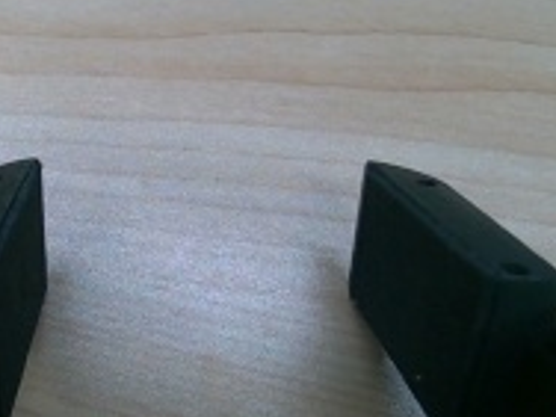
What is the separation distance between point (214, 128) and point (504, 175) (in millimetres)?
56

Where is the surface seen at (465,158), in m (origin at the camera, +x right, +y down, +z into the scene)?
(0.035, -0.010, 0.133)

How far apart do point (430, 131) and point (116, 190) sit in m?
0.06

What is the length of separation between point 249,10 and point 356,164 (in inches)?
1.69

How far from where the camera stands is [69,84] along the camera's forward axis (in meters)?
0.12

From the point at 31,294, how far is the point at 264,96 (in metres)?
0.07

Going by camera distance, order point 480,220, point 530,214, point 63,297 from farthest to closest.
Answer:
point 530,214 → point 63,297 → point 480,220

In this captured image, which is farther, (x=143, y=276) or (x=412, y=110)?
(x=412, y=110)

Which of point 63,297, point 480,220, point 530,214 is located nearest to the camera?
point 480,220

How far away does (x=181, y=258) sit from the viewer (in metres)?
0.11

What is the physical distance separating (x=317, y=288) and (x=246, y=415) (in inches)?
0.99

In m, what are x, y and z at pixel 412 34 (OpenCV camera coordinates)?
(0.028, -0.038, 0.146)

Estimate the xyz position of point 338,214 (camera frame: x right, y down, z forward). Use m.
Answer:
(0.010, 0.001, 0.122)

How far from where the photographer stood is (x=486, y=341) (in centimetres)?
7.5

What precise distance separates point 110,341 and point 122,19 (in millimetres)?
70

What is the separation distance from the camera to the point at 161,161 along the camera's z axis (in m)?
0.12

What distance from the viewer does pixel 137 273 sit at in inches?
4.31

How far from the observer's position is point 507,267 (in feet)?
0.24

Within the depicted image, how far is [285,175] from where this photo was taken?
0.405 ft

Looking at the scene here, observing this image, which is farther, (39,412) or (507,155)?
(507,155)

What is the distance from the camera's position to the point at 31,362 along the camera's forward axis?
9.9 cm

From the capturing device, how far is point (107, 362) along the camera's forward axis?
102 millimetres
